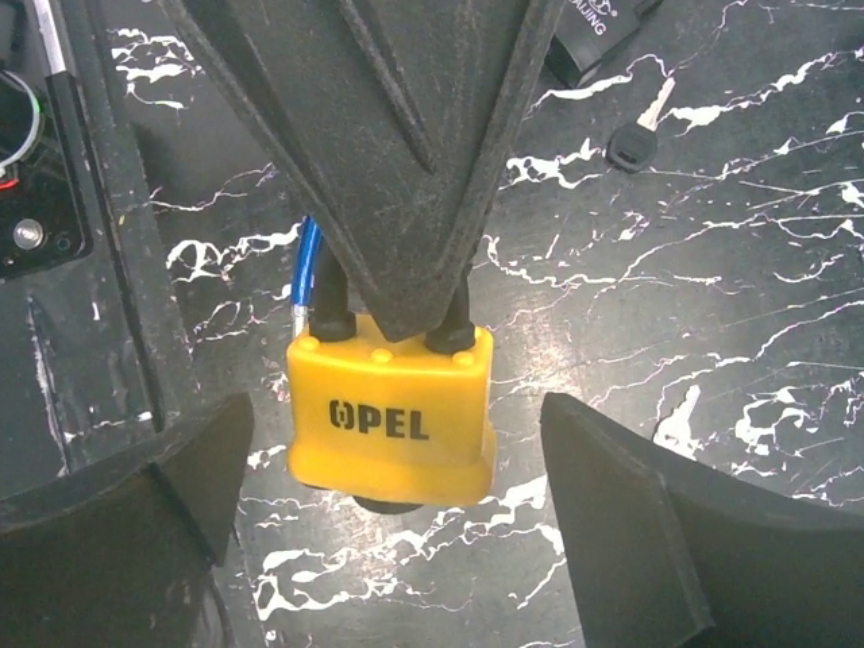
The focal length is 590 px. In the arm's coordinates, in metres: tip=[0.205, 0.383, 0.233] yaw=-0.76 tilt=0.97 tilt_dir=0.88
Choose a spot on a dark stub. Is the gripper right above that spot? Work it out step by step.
Dark stub: at (386, 502)
Spot straight below the gripper: (372, 399)
Gap right in the picture ≈ 0.004 m
Gap up in the picture ≈ -0.025 m
Picture right, in the arm's axes = (cos(yaw), sin(yaw)) = (cos(-0.76), sin(-0.76)) = (0.725, -0.689)
Picture up, in the arm's axes = (-sin(yaw), cos(yaw)) = (0.689, 0.725)
Move = gap right × picture right + gap up × picture up = 0.004 × (0.725, -0.689) + (-0.025) × (0.689, 0.725) = (-0.014, -0.021) m
New position = tip + move = (0.205, 0.383) + (-0.014, -0.021) = (0.191, 0.362) m
Distance to move = √((-0.014)² + (-0.021)²) = 0.025 m
Lined up (within 0.02 m)? 0.025 ≥ 0.02, so no
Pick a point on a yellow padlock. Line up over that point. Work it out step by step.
Yellow padlock: at (389, 419)
Spot straight below the gripper: (372, 399)
Gap right in the picture ≈ 0.006 m
Gap up in the picture ≈ -0.004 m
Picture right, in the arm's axes = (cos(yaw), sin(yaw)) = (cos(-0.76), sin(-0.76)) = (0.725, -0.689)
Picture up, in the arm's axes = (-sin(yaw), cos(yaw)) = (0.689, 0.725)
Move = gap right × picture right + gap up × picture up = 0.006 × (0.725, -0.689) + (-0.004) × (0.689, 0.725) = (0.002, -0.007) m
New position = tip + move = (0.205, 0.383) + (0.002, -0.007) = (0.207, 0.376) m
Distance to move = √(0.002² + (-0.007)²) = 0.007 m
Lined up to begin with (within 0.02 m)? 0.007 < 0.02, so yes
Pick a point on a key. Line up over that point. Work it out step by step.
Key: at (641, 135)
Spot straight below the gripper: (372, 399)
Gap right in the picture ≈ 0.136 m
Gap up in the picture ≈ 0.150 m
Picture right, in the arm's axes = (cos(yaw), sin(yaw)) = (cos(-0.76), sin(-0.76)) = (0.725, -0.689)
Picture up, in the arm's axes = (-sin(yaw), cos(yaw)) = (0.689, 0.725)
Move = gap right × picture right + gap up × picture up = 0.136 × (0.725, -0.689) + 0.150 × (0.689, 0.725) = (0.202, 0.015) m
New position = tip + move = (0.205, 0.383) + (0.202, 0.015) = (0.407, 0.398) m
Distance to move = √(0.202² + 0.015²) = 0.203 m
Lined up to begin with (within 0.02 m)? 0.203 ≥ 0.02, so no
